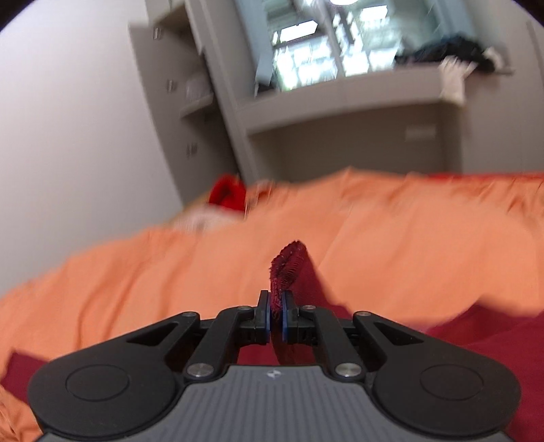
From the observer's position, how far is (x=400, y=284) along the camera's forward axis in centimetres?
28.8

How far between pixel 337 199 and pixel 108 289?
1.716 ft

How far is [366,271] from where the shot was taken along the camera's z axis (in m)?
0.33

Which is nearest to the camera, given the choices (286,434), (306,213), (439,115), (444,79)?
(286,434)

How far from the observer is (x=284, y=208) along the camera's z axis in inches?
20.28

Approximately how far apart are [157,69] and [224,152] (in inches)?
38.51

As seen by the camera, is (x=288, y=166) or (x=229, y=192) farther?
(x=288, y=166)

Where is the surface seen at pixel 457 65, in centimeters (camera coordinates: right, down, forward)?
(98.9, -93.9, 85.4)

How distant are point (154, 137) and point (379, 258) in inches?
68.00

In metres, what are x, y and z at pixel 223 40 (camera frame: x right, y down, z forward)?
(-0.353, -1.331, 1.292)

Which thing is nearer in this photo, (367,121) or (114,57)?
(114,57)

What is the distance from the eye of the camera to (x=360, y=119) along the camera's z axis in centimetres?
174.8

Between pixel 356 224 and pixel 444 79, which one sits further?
pixel 444 79

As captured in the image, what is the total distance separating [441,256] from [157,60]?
2.12 metres

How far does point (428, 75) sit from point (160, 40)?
1.95 m

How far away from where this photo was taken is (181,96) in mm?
1681

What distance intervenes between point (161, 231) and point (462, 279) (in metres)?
0.76

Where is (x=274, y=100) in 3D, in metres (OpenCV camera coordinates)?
(-0.008, -0.868, 1.440)

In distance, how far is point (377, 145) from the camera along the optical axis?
1.80m

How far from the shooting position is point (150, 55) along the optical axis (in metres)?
1.36

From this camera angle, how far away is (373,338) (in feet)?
0.23

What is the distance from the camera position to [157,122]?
1.54 metres

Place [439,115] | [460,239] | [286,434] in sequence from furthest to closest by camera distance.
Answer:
1. [439,115]
2. [460,239]
3. [286,434]
